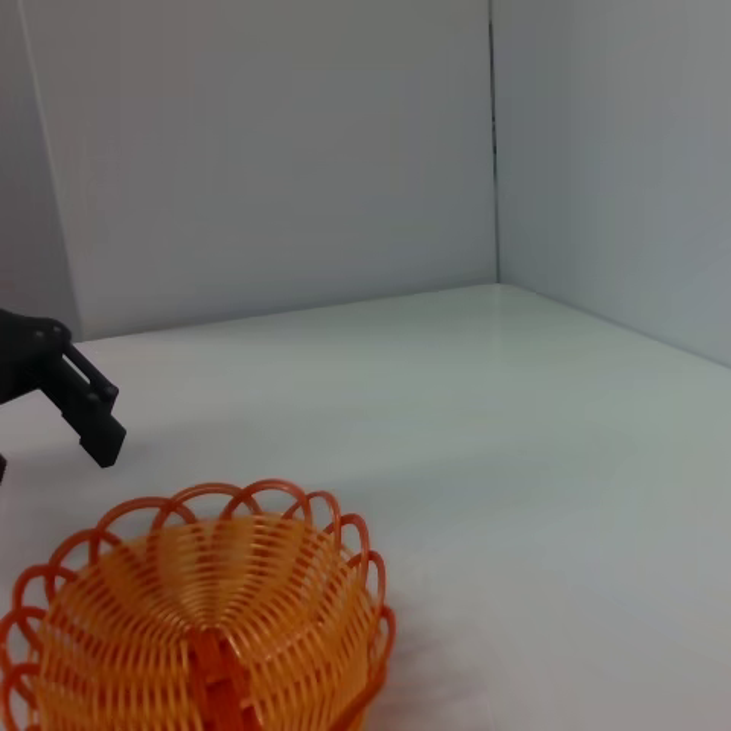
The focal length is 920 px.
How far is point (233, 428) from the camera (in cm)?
57.6
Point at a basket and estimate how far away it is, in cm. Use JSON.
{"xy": [198, 625], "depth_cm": 35.4}
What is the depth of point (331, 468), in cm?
51.7
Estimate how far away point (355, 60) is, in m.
0.807
